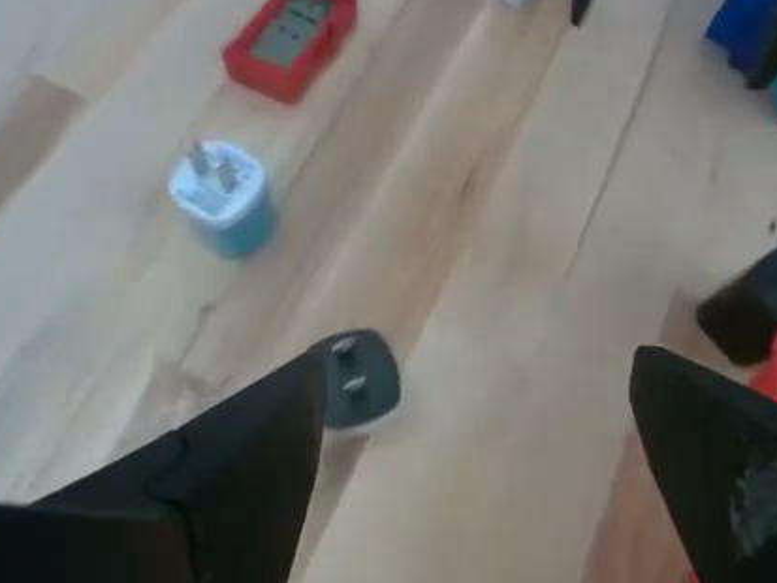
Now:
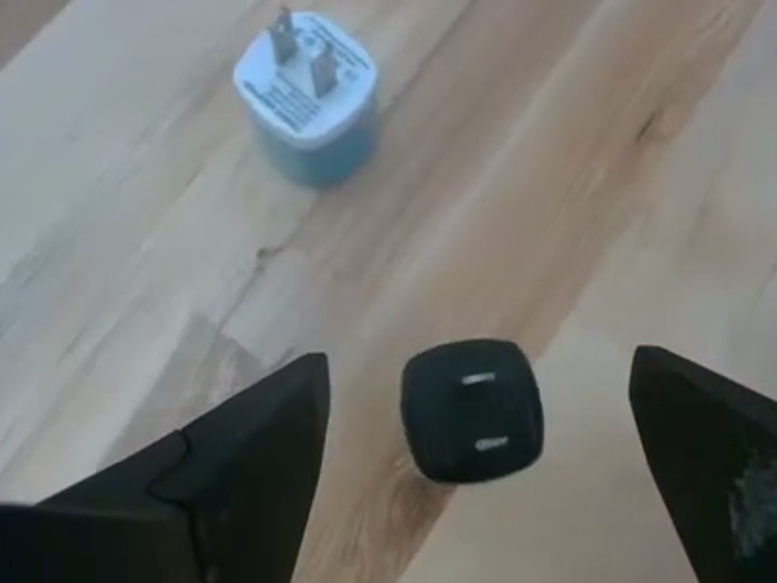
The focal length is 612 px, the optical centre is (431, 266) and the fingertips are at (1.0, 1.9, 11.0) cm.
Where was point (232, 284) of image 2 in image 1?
[183, 334]
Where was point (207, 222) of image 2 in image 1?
[161, 294]
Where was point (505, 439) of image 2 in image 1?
[363, 379]
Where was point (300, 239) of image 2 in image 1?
[229, 296]
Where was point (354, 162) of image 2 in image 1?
[261, 237]
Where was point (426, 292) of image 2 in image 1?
[324, 318]
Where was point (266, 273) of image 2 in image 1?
[208, 323]
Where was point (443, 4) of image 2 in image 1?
[314, 121]
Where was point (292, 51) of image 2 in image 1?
[205, 167]
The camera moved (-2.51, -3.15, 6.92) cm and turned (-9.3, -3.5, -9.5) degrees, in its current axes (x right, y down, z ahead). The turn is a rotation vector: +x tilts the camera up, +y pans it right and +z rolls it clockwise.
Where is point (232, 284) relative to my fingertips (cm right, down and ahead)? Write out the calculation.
Same point in image 1: (183, 334)
Lens distortion: small
Corrected for the turn = (183, 334) rotated by (9.3, 3.5, 9.5) degrees = (226, 196)
Disparity in y = 196 - 284 = -88 px
Pixels from centre = 196 - 266 = -70 px
Depth = (focal length * move down - pixels from centre * move ahead) / disparity = (612 * (-3.15) - (-70) * 6.92) / (-88) = (-1927.8 - (-484.4)) / (-88) = -1443.4 / (-88) = 16.4 cm
Right of the camera = (x - centre x) * depth / focal length = (232 - 431) * 16.4 / 612 = -5.3 cm
Down from the camera = (y - centre y) * depth / focal length = (284 - 266) * 16.4 / 612 = 0.5 cm
From the fingertips = (right, down, depth) - fingertips = (-5.3, 0.5, 16.4) - (1.0, 1.9, 11.0) = (-6.3, -1.4, 5.4) cm
Would the fingertips close on that exact spot? no
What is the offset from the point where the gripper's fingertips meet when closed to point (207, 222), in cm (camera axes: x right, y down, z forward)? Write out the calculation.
Same point in image 1: (161, 294)
Lens distortion: small
Corrected for the turn = (161, 294) rotated by (9.3, 3.5, 9.5) degrees = (209, 154)
Disparity in y = 154 - 222 = -68 px
Pixels from centre = 154 - 266 = -112 px
Depth = (focal length * move down - pixels from centre * move ahead) / disparity = (612 * (-3.15) - (-112) * 6.92) / (-68) = (-1927.8 - (-775.04)) / (-68) = -1152.76 / (-68) = 17.0 cm
Right of the camera = (x - centre x) * depth / focal length = (207 - 431) * 17.0 / 612 = -6.2 cm
Down from the camera = (y - centre y) * depth / focal length = (222 - 266) * 17.0 / 612 = -1.2 cm
From the fingertips = (right, down, depth) - fingertips = (-6.2, -1.2, 17.0) - (1.0, 1.9, 11.0) = (-7.2, -3.1, 6.0) cm
Would the fingertips close on that exact spot? no
